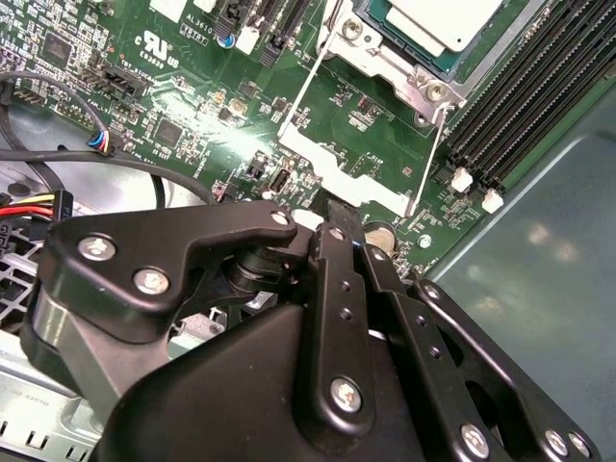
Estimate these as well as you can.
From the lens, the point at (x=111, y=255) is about 3 inches away.
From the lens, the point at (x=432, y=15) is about 6 inches away.
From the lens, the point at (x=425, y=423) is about 3 inches away.
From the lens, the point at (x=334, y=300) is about 4 inches away.
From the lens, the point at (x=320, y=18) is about 6 inches away.
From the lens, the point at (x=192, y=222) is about 4 inches away.
